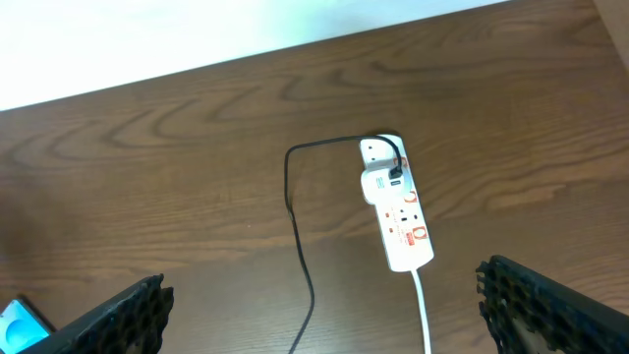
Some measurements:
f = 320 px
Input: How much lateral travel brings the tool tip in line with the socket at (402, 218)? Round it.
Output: It's 0.13 m right.
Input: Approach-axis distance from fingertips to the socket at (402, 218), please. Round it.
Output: I'd say 0.33 m.
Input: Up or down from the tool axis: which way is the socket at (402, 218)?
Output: Move down.
